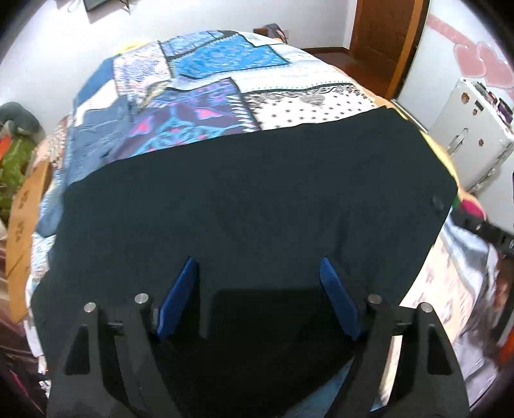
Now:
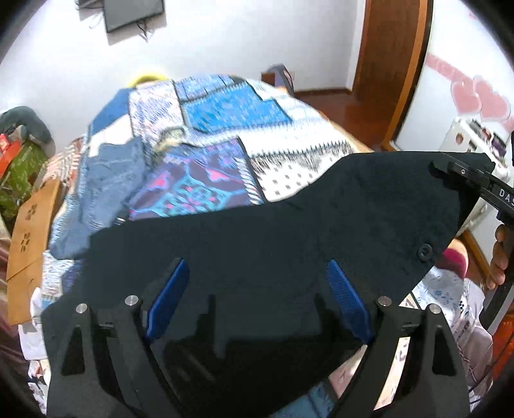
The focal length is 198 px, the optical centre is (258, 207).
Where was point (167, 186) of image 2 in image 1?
[151, 130]
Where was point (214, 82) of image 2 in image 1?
[203, 37]
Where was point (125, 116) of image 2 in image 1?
[109, 81]
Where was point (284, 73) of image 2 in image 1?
[277, 31]
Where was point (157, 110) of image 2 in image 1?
[143, 70]
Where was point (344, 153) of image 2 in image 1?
[349, 92]
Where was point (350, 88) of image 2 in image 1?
[347, 48]
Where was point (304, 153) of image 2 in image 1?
[304, 89]
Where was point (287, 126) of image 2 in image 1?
[284, 67]
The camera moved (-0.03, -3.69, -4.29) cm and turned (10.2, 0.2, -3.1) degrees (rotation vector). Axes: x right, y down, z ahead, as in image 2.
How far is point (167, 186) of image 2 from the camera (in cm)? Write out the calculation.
Match in image 1: (151, 130)
Lens distortion: too large to triangulate
Depth ≈ 27.8 cm
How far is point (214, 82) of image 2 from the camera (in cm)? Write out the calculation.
Match in image 1: (203, 37)
Lens distortion: too large to triangulate
Depth ≈ 57.6 cm
